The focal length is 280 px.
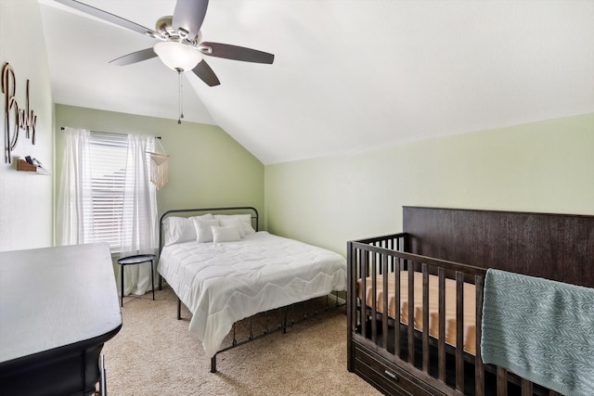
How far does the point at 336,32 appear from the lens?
6.43 ft

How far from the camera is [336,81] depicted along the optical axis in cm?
238

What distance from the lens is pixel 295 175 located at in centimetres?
417

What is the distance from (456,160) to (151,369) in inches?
117

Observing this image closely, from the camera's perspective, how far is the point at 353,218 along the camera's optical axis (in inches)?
126

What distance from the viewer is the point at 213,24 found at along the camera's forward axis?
2303 mm

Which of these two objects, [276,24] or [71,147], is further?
[71,147]

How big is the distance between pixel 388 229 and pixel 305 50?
1845 mm

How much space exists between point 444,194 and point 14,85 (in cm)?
284

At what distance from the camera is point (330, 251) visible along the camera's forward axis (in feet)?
10.4

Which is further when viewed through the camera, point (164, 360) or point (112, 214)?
point (112, 214)

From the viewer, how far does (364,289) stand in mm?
1989

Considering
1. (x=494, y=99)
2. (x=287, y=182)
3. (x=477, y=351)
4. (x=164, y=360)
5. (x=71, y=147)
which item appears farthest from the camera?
(x=287, y=182)

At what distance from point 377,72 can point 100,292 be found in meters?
2.17

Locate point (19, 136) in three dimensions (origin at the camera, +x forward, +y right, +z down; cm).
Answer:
(143, -144, -32)

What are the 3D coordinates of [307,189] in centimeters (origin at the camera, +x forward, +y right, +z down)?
(394, 15, -12)

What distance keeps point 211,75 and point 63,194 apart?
8.21 feet

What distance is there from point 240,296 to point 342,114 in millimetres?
1931

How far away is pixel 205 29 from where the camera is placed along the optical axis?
2.38m

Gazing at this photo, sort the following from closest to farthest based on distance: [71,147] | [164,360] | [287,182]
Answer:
[164,360] < [71,147] < [287,182]

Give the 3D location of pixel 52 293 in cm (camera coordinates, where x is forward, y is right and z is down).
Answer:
(69, -62, 24)

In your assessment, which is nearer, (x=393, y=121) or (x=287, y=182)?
(x=393, y=121)

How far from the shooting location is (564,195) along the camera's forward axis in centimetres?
176
